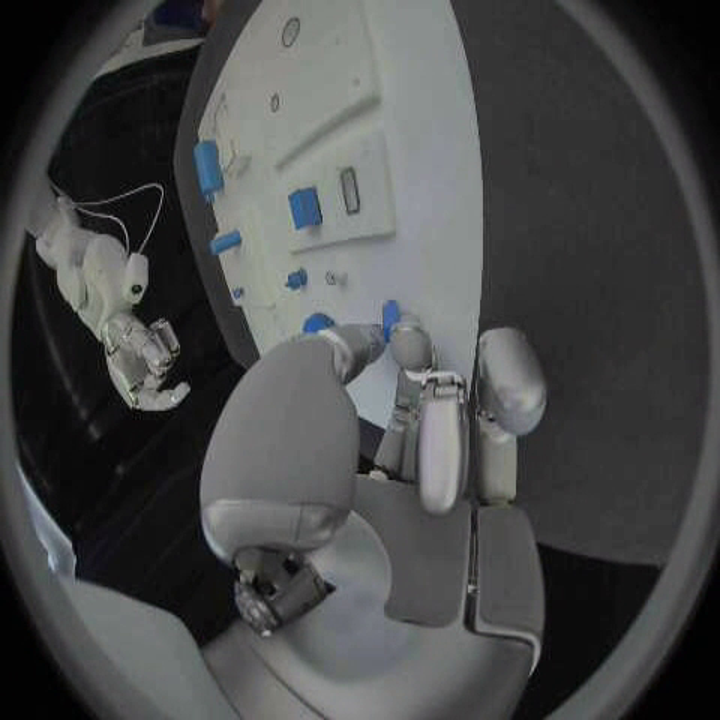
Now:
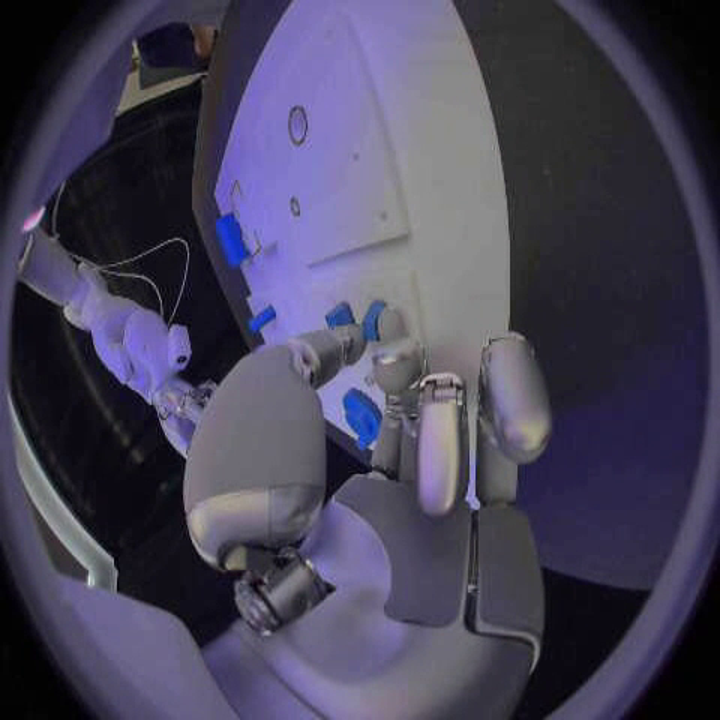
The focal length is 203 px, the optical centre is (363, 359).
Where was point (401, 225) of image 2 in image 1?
[372, 87]
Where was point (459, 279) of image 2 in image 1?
[429, 132]
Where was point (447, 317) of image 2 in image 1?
[418, 175]
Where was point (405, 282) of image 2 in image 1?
[374, 140]
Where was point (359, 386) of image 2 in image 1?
[320, 306]
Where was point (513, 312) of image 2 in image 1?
[488, 160]
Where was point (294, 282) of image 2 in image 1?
[263, 191]
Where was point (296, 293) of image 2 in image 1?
[263, 203]
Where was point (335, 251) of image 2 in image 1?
[307, 132]
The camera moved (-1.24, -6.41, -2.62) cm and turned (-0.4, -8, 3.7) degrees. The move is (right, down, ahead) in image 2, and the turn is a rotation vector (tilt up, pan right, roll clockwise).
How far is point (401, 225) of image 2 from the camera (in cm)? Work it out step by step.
In image 1: (372, 87)
Lens distortion: too large to triangulate
Depth ~ 9.7 cm
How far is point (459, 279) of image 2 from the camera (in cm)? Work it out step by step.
In image 1: (429, 132)
Lens distortion: too large to triangulate
Depth ~ 9.8 cm
